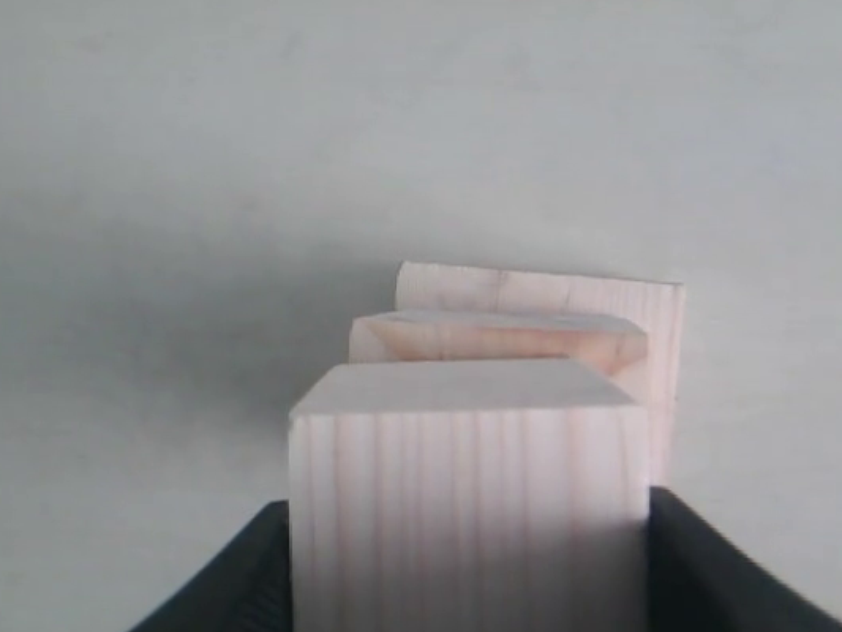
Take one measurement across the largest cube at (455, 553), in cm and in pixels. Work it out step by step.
Physical span: about 4.7 cm
Endpoints: (291, 553), (643, 553)
Span in pixels = 643 - 291 = 352 px
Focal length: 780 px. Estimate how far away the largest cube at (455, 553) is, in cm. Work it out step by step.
Distance from the camera = focal length * physical span / span in pixels = 780 * 4.7 / 352 = 10.4 cm
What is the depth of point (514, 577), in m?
0.103
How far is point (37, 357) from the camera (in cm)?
33.1
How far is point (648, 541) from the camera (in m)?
0.104
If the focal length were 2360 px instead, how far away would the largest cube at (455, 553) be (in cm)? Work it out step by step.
Distance from the camera = focal length * physical span / span in pixels = 2360 * 4.7 / 352 = 31.5 cm
